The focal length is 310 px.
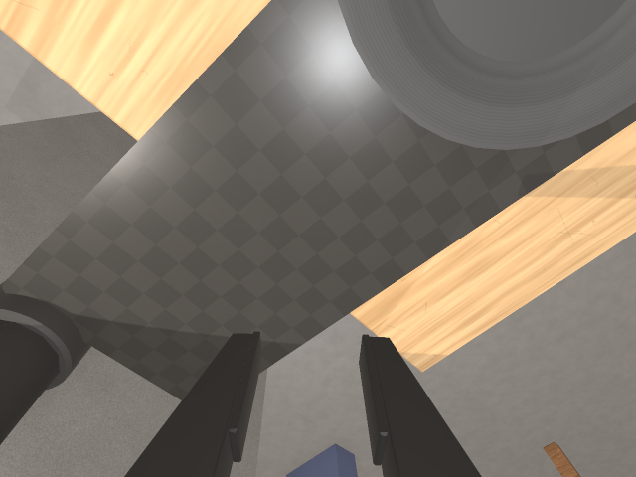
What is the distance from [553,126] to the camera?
0.643 feet

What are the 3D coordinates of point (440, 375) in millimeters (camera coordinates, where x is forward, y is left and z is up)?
(1515, -592, -659)

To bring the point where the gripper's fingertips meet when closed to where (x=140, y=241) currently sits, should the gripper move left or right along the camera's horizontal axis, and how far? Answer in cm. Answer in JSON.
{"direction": "left", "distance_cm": 12.8}

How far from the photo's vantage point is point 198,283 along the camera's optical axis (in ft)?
0.82

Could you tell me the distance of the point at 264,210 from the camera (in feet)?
0.74

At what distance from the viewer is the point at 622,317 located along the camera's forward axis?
4.637ft

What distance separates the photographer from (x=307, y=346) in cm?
138.6

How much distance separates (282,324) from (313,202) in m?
0.11

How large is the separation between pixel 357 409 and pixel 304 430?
12.08 inches

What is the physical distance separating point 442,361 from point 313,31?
158.2 cm

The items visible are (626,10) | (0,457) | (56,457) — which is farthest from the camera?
(56,457)

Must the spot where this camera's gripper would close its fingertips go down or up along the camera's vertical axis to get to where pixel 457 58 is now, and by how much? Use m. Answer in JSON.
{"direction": "up", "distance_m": 0.137}

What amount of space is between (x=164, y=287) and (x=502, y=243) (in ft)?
0.89

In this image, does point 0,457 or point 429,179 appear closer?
point 429,179

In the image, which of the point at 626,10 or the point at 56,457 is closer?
the point at 626,10

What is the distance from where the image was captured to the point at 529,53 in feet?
0.61

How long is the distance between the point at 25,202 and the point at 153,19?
0.40 meters

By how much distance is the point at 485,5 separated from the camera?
0.573 feet

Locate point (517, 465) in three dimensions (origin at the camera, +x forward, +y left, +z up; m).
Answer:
(1.906, -1.209, -1.378)

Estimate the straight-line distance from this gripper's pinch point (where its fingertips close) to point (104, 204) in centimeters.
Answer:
20.0

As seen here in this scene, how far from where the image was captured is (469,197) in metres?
0.23

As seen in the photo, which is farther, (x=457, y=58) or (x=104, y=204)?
(x=104, y=204)

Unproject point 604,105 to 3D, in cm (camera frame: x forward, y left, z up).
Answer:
(19.2, -17.5, 8.1)

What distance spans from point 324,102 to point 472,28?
0.304 feet

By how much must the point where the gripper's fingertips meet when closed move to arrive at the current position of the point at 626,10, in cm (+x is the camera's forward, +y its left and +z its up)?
(8.7, -17.7, 16.1)

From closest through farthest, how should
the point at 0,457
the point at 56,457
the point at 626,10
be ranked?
1. the point at 626,10
2. the point at 0,457
3. the point at 56,457

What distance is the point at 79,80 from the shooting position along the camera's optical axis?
18.4 centimetres
